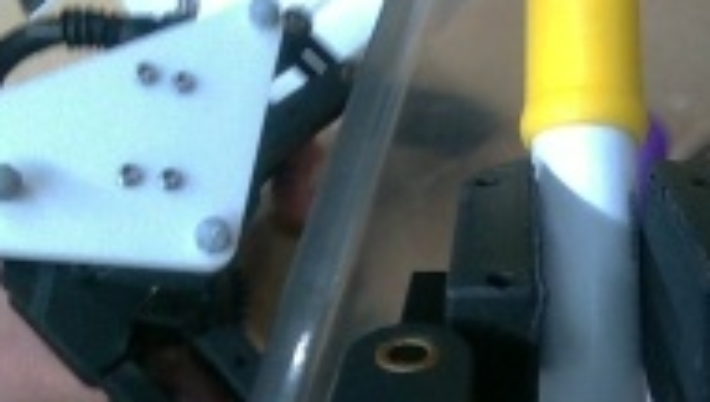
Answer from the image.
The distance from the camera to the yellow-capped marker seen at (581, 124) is 3.7 inches.
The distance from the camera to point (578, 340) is 3.5 inches.
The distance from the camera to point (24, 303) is 8.0 inches.
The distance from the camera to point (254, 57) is 6.8 inches.
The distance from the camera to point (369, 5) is 12.2 inches.
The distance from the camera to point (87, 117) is 6.3 inches.
